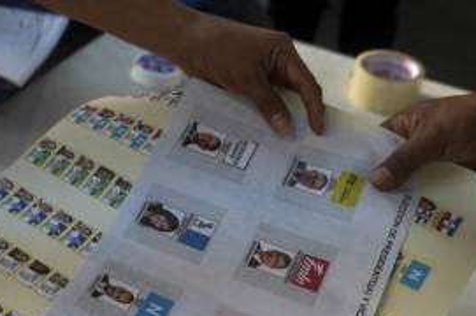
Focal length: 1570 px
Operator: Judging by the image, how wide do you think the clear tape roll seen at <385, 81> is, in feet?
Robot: ~0.3 ft
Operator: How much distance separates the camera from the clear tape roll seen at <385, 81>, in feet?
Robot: ~5.9 ft
